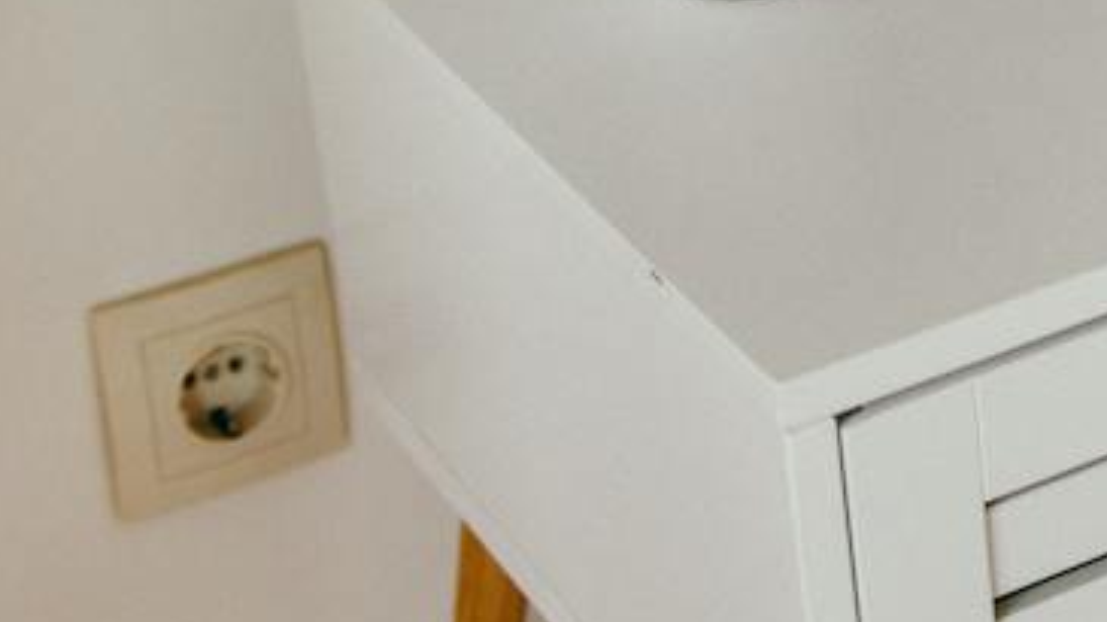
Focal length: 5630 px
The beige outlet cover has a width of 0.08 m.
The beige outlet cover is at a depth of 1.98 m.
